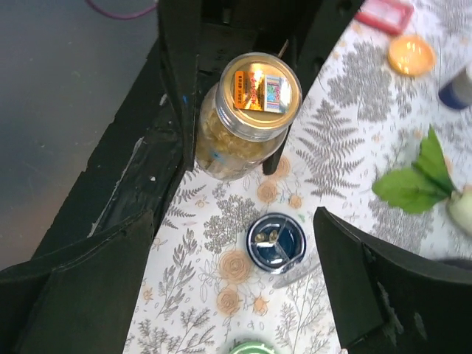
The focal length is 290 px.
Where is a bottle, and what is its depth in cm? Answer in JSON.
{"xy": [248, 110], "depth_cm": 12.9}
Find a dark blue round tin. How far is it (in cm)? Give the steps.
Position in the image: (276, 240)
Edges: (252, 259), (300, 226)
Size in the image = sqrt((300 - 252)^2 + (259 - 226)^2) = 58 px
Real size ≈ 7.3 cm
Distance from the camera = focal length * real size / size in the image = 290 * 7.3 / 58 = 36.5 cm
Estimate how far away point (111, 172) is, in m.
0.395
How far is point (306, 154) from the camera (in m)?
0.414
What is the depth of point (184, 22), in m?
0.143
